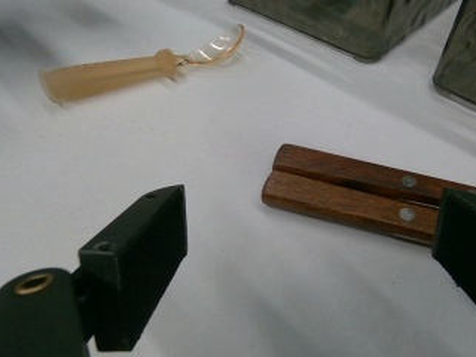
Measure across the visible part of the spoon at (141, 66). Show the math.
Real size ≈ 12.4 cm
Edges: (44, 90), (240, 43)
Size in the image = √((240 - 44)² + (90 - 43)²) = 202 px
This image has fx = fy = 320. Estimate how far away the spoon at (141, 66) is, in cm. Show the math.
Distance = focal length × real size / size in the image = 320 × 12.4 / 202 = 19.6 cm
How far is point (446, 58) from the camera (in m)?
0.173
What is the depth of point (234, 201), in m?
0.150
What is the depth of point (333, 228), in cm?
13.9
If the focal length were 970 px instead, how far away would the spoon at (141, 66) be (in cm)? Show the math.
Distance = focal length × real size / size in the image = 970 × 12.4 / 202 = 59.5 cm
